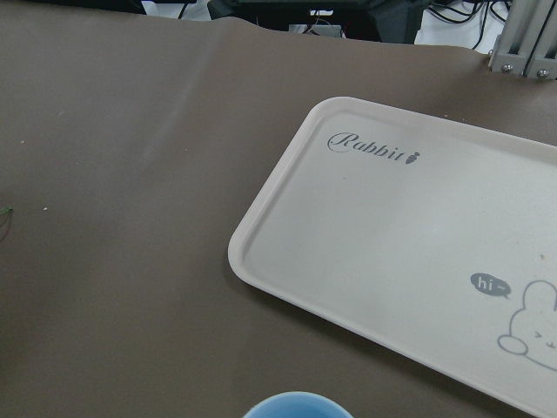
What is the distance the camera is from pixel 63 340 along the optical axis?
1.105ft

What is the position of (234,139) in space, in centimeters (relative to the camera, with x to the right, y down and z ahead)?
(-4.8, -7.2, 42.6)

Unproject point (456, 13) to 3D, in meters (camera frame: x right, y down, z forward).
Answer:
(0.282, -0.310, 0.641)

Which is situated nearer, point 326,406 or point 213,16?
point 326,406

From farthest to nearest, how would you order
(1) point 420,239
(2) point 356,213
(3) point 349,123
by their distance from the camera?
(3) point 349,123 > (2) point 356,213 > (1) point 420,239

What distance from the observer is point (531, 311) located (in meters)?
0.29

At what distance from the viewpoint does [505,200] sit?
1.119 ft

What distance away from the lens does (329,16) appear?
539 millimetres

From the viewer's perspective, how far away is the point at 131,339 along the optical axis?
0.33 meters

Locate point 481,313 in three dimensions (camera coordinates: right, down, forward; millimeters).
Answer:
(149, 78, 296)

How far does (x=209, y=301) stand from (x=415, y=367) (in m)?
0.17

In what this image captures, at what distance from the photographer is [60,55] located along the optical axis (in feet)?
1.84

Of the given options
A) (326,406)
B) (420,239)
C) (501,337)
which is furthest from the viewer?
(420,239)

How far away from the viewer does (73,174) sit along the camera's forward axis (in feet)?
1.43

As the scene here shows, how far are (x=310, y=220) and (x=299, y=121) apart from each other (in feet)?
0.40

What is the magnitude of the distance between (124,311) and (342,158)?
0.24 m

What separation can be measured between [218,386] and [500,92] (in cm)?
37.9

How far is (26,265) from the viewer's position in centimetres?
38.3

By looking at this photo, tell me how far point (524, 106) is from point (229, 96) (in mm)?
306

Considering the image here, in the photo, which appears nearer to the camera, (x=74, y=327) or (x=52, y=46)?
(x=74, y=327)

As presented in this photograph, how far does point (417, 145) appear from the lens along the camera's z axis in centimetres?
38.5

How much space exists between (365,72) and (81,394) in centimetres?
41.1

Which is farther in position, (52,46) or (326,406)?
(52,46)
